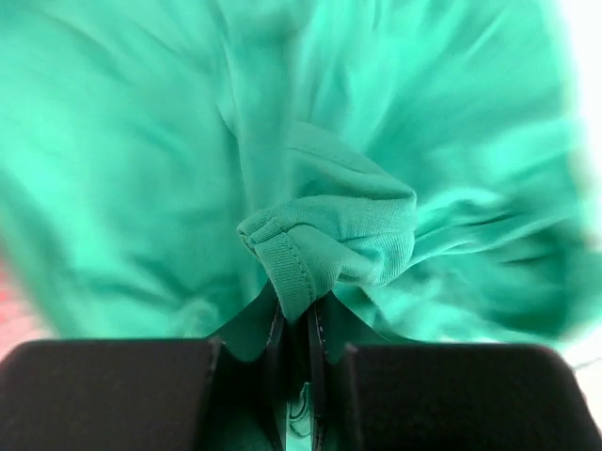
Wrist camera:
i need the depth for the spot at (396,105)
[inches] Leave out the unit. 7.3
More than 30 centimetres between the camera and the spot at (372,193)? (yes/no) no
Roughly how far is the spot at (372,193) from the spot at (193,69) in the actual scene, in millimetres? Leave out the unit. 116
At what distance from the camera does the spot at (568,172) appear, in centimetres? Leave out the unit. 19.0
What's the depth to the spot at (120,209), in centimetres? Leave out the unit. 21.4
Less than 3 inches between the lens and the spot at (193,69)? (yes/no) no
